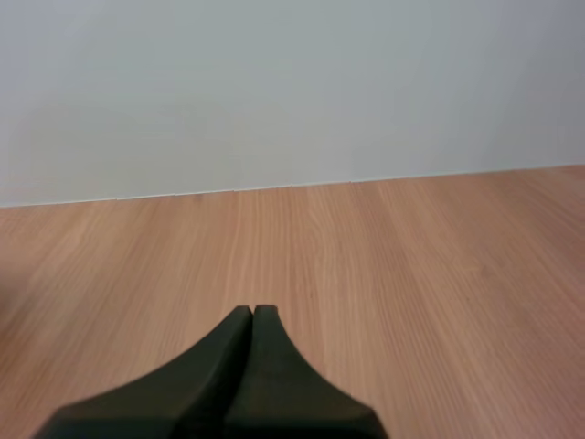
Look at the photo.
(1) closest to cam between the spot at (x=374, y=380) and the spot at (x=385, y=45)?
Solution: the spot at (x=374, y=380)
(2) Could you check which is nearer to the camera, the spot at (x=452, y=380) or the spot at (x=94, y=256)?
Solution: the spot at (x=452, y=380)
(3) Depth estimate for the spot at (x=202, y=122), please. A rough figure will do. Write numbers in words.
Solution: thirty-nine centimetres
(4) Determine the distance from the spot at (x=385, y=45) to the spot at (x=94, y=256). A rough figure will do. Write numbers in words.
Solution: thirty-six centimetres
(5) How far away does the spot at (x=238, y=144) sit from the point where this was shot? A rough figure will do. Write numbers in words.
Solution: forty centimetres
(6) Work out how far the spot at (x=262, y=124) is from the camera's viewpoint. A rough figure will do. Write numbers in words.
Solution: thirty-nine centimetres
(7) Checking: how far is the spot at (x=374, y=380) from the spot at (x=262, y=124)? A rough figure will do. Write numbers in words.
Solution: twenty-eight centimetres
